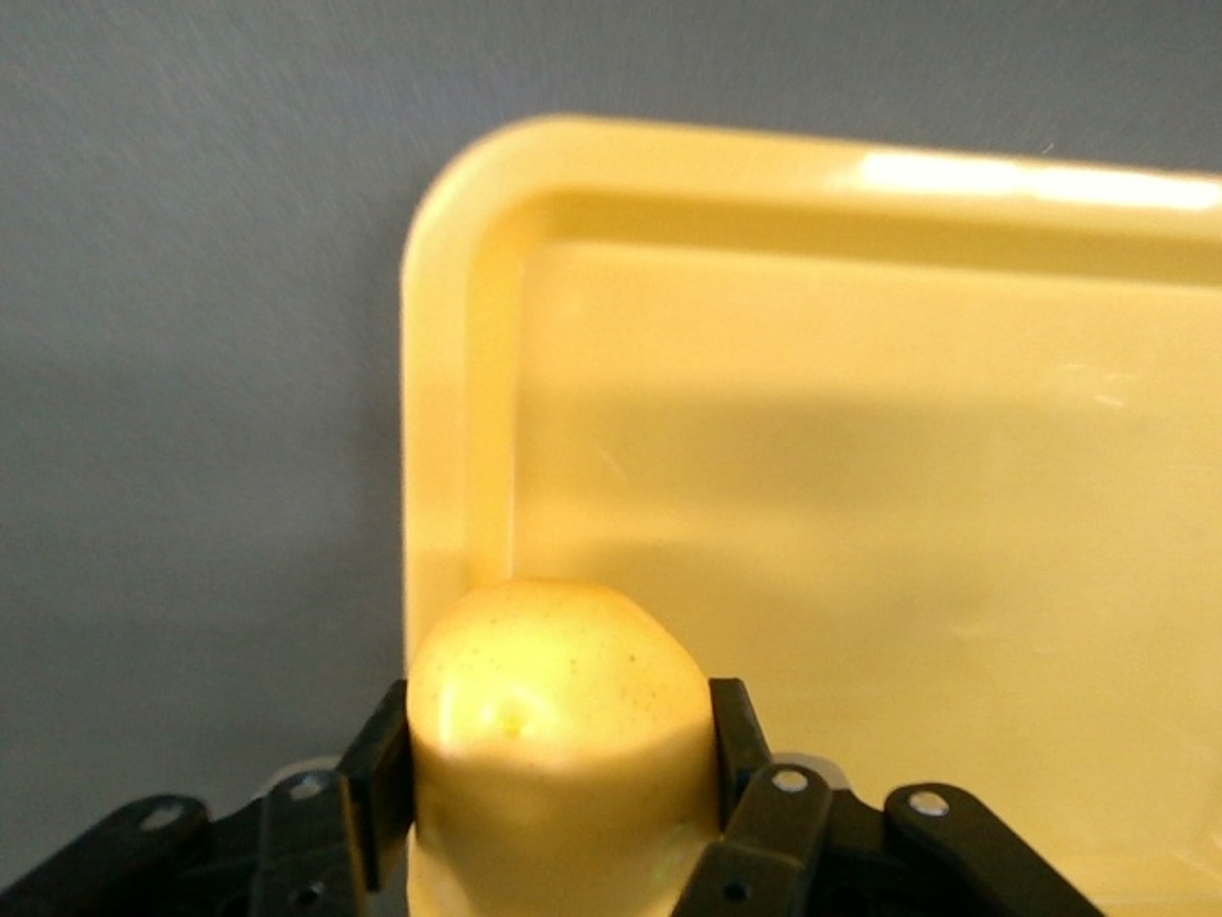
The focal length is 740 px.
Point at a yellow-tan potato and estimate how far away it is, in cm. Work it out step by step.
Location: (545, 707)
Edges: (413, 748), (715, 748)
Apparent size = 715 − 413 = 302 px
True size ≈ 5.4 cm
Distance = focal length × true size ÷ apparent size = 740 × 5.4 ÷ 302 = 13.2 cm
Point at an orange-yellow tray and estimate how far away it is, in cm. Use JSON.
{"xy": [862, 440], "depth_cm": 21.7}
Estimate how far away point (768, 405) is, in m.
0.211
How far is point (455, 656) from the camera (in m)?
0.129
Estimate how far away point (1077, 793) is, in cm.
25.9
